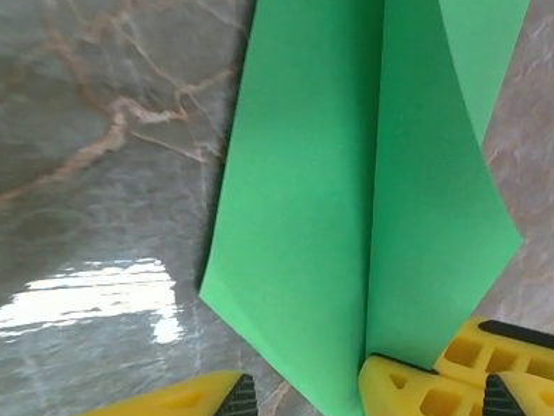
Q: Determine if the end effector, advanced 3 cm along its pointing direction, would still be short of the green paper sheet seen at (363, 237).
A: yes
